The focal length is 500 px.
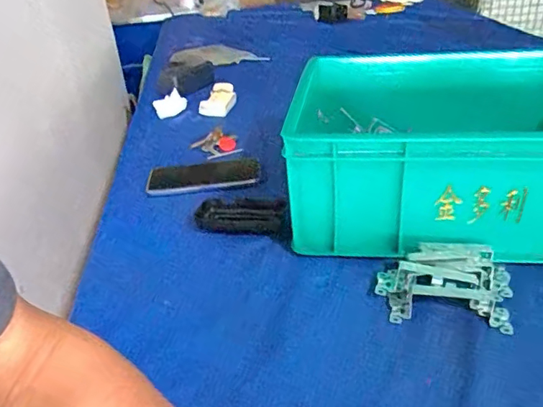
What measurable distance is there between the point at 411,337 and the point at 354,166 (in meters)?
0.171

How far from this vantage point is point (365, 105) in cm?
73.3

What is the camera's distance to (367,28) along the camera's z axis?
5.149ft

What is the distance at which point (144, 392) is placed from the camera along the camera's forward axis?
0.340 metres

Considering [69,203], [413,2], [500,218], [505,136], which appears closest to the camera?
[505,136]

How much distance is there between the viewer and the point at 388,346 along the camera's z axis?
1.553 ft

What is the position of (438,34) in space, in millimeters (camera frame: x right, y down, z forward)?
(507, -515, 1510)

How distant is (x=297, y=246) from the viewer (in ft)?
1.810

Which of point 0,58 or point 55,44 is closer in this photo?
point 0,58

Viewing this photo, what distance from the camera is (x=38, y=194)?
1.235m

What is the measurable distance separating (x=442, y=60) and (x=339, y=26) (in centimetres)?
94.9

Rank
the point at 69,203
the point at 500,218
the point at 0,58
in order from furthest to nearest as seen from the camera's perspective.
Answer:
1. the point at 69,203
2. the point at 0,58
3. the point at 500,218

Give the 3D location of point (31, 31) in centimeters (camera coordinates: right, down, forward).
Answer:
(-58.6, -41.9, 121.1)

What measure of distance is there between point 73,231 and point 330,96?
80.5 centimetres

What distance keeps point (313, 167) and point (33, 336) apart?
289mm

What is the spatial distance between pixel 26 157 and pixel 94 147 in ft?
0.542

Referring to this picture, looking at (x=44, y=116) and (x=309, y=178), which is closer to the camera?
(x=309, y=178)

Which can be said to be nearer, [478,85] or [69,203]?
[478,85]

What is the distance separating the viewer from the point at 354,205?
51.9cm

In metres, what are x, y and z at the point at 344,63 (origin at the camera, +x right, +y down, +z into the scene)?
(0.109, -0.210, 0.744)

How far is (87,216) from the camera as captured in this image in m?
1.263

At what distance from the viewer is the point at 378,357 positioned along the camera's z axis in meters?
0.474

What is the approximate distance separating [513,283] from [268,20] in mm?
1505
